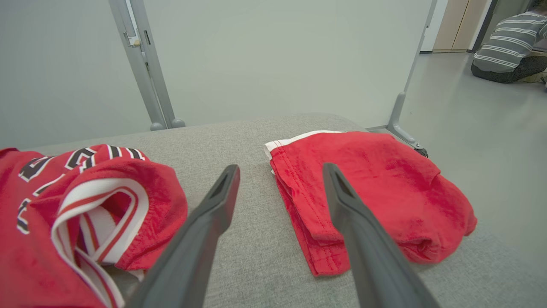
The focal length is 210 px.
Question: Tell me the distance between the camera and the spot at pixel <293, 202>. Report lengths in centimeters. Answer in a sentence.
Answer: It's about 21.7 centimetres away.

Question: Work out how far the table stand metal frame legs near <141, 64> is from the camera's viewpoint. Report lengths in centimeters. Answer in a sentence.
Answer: It's roughly 54.4 centimetres from the lens.

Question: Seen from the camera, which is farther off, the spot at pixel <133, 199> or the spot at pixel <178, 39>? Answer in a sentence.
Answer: The spot at pixel <178, 39> is more distant.

